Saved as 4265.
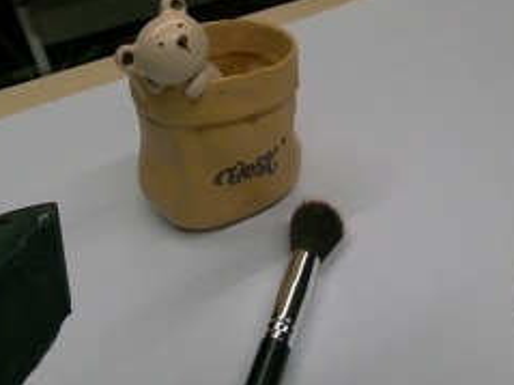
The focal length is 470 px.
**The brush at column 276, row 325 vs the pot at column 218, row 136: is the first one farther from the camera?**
no

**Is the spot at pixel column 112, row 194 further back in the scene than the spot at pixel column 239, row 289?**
yes

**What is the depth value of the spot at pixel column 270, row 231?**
0.228 m

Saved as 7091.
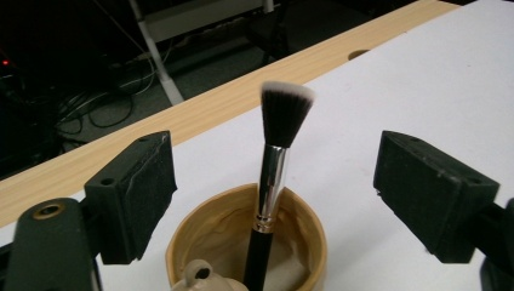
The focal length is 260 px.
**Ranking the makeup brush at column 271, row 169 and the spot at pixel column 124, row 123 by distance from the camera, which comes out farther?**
the spot at pixel column 124, row 123

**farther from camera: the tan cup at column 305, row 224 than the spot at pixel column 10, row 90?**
no

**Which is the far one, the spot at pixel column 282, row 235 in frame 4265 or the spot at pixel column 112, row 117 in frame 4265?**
the spot at pixel column 112, row 117 in frame 4265

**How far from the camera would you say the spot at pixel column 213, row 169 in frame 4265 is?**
0.208 m

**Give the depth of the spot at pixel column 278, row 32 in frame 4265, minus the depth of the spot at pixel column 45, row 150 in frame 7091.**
-0.954 m

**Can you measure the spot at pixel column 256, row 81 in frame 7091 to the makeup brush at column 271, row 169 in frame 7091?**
0.252 m

